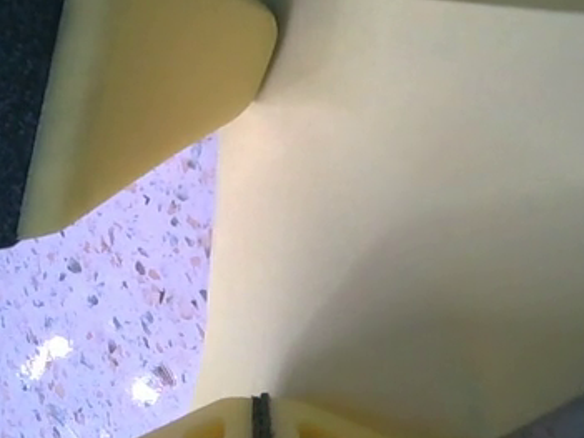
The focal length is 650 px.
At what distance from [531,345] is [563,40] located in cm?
3.4

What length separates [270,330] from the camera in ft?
0.326

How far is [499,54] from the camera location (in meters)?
0.072

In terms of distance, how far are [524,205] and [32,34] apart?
0.054m

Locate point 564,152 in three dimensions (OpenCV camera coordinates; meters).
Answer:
(0.029, -0.007, 0.071)

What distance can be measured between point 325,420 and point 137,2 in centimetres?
5.5

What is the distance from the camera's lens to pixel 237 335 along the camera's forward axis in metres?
0.104

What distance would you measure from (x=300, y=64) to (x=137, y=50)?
0.100 feet

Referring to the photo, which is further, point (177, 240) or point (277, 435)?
point (177, 240)

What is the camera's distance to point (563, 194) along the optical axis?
2.82 inches

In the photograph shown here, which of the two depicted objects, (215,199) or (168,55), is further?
(215,199)

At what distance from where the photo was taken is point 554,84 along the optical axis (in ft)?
0.229

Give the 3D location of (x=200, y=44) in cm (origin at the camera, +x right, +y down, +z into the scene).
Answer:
(-1.0, -2.0, 7.2)

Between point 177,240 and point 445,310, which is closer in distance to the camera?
point 445,310

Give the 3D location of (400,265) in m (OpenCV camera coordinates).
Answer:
(0.014, 0.006, 0.085)

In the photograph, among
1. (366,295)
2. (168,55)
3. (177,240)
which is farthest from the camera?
(177,240)

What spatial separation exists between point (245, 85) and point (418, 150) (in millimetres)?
25

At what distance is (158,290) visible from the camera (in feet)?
0.378

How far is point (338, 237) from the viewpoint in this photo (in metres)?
0.090

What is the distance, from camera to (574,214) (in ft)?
0.234

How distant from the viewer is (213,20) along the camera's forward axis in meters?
0.072

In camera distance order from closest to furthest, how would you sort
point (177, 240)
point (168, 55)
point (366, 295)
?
1. point (168, 55)
2. point (366, 295)
3. point (177, 240)

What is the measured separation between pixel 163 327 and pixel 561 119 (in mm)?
76
